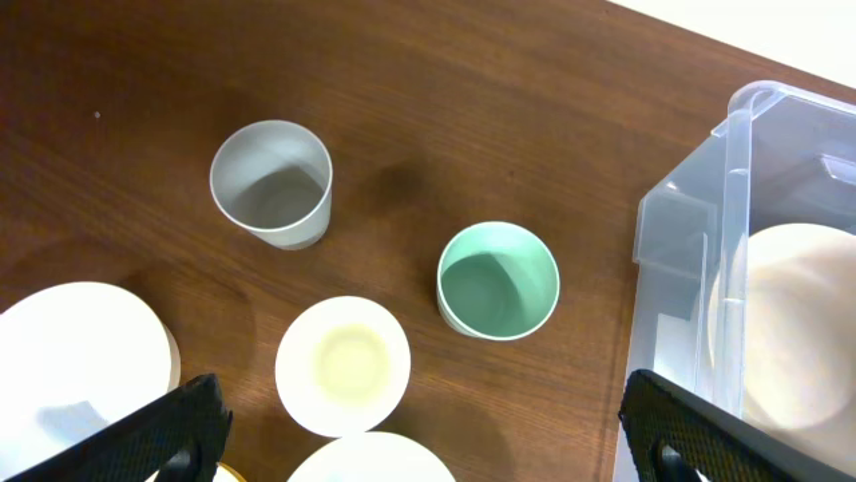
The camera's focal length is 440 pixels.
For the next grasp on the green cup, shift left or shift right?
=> Right
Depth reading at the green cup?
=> ~0.35 meters
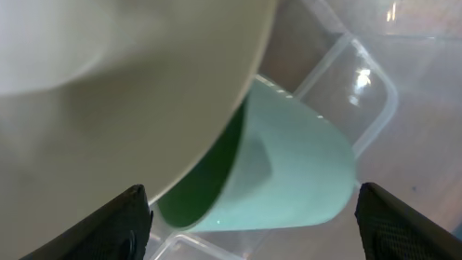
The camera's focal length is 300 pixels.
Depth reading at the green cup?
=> ~0.12 meters
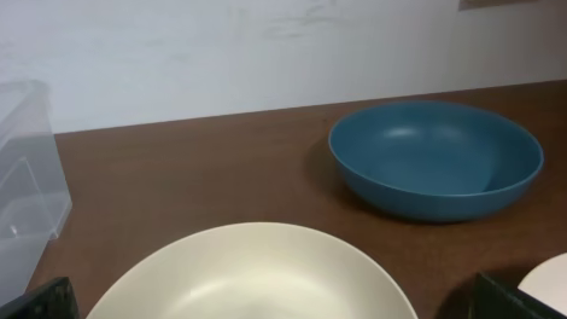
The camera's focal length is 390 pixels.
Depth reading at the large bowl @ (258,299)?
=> ~0.30 meters
